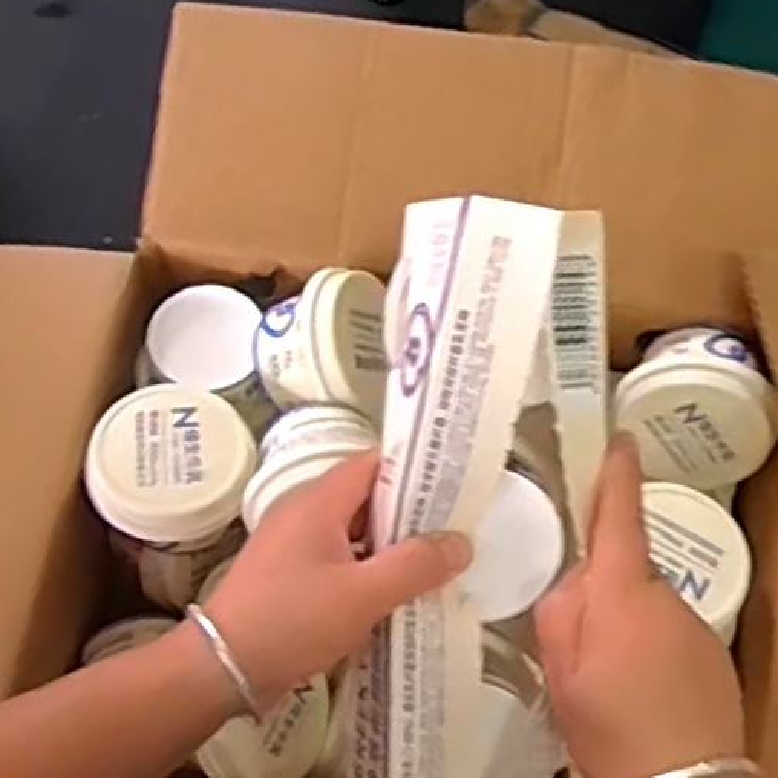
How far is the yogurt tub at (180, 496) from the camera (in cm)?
57.8
